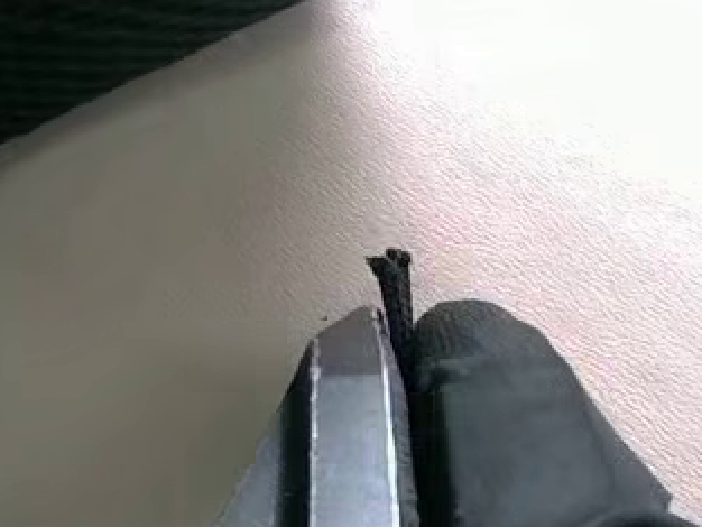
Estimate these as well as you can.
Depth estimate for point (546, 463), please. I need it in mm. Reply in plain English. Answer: From the viewpoint of this photo, point (546, 463) is 64 millimetres away.
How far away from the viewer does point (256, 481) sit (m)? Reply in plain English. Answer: The estimated depth of point (256, 481) from the camera is 0.066 metres.
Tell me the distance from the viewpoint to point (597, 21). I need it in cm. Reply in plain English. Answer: Point (597, 21) sits 14.3 centimetres from the camera.
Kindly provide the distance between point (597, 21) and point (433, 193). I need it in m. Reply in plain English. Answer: Measured in 3D, the distance from point (597, 21) to point (433, 193) is 0.045 metres.
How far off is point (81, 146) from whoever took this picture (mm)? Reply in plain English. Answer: The distance between the lens and point (81, 146) is 122 millimetres.
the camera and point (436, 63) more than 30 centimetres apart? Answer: nope
